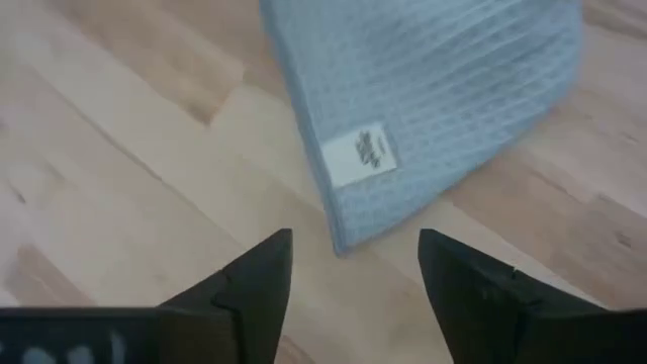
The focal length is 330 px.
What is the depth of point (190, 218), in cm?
20.1
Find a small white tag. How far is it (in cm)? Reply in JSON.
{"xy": [358, 155], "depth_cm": 17.7}
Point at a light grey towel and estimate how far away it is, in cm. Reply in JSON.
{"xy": [426, 77], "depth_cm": 17.4}
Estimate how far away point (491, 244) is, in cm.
16.2
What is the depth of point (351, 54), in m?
0.184
